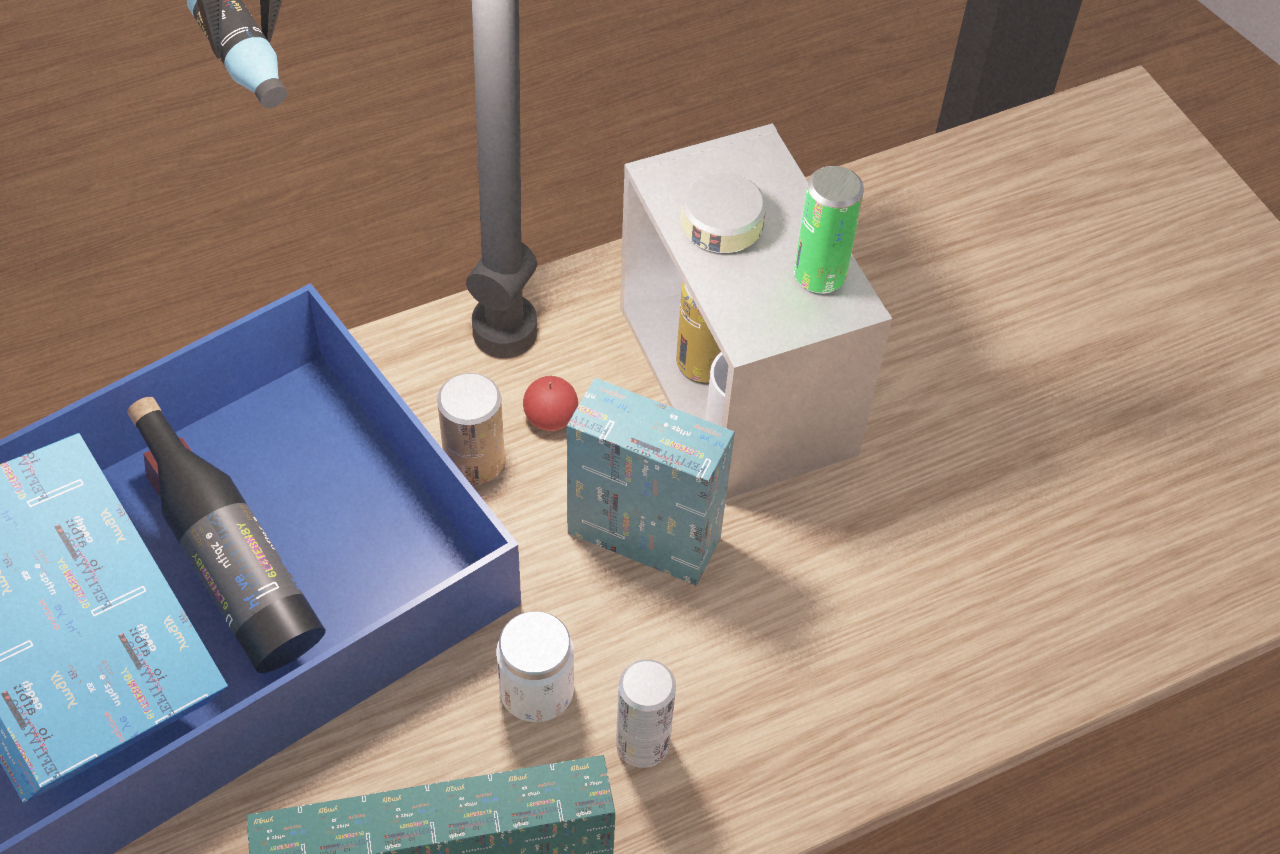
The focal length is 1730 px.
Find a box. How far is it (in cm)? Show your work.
Pixel: (647, 480)
Edges: (567, 451), (723, 511)
Span in pixels = √((723 − 567)² + (511 − 451)²) = 167 px
Real span ≈ 17.0 cm
Distance = focal length × real span / span in pixels = 1730 × 17.0 / 167 = 176.1 cm
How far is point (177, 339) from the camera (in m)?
2.96
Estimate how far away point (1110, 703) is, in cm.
174.2
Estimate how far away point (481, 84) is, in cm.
163.8
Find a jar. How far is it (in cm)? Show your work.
Pixel: (535, 666)
Edges: (497, 666), (573, 666)
Span in pixels = 573 − 497 = 76 px
Real span ≈ 7.2 cm
Distance = focal length × real span / span in pixels = 1730 × 7.2 / 76 = 163.9 cm
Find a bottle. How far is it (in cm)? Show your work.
Pixel: (228, 549)
Edges: (138, 401), (296, 658)
Span in pixels = √((296 − 138)² + (658 − 401)²) = 302 px
Real span ≈ 30.7 cm
Distance = focal length × real span / span in pixels = 1730 × 30.7 / 302 = 175.9 cm
